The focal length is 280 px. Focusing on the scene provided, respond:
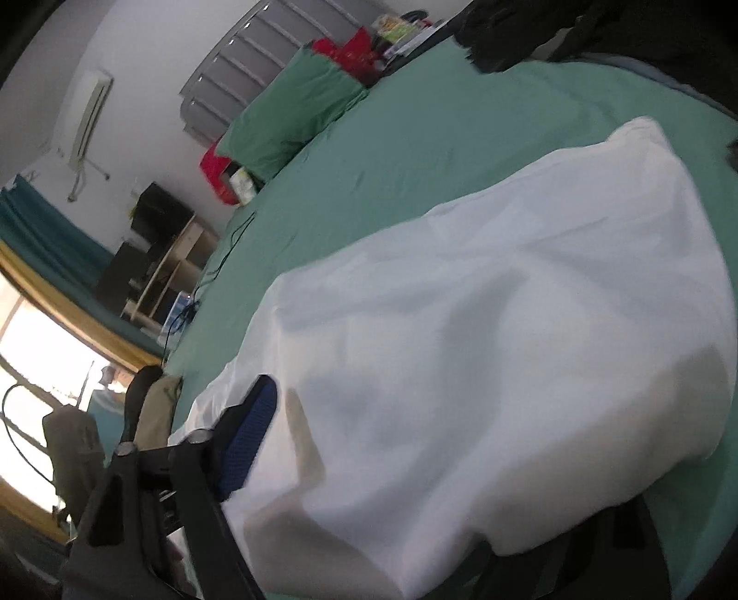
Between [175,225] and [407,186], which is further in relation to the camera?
[175,225]

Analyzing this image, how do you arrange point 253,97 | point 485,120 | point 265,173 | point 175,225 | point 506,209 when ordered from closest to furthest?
point 506,209, point 485,120, point 265,173, point 253,97, point 175,225

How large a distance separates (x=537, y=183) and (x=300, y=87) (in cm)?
104.4

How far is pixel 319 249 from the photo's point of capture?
29.1 centimetres

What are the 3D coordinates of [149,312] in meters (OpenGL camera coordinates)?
(-1.321, -0.043, -1.349)

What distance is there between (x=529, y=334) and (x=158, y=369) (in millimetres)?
645

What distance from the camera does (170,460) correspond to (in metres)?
0.056

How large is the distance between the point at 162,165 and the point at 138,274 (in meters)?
0.797

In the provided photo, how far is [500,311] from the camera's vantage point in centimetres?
10.3

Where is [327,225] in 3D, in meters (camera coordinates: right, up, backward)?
(-0.046, 0.090, -0.312)

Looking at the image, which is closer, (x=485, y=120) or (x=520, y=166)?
(x=520, y=166)

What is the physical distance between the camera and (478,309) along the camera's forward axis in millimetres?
109

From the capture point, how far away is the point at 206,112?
125.5cm

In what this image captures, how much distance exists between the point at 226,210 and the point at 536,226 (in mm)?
2125

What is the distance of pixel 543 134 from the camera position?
0.146 m

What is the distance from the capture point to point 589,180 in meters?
0.104

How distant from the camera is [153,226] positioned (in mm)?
1540
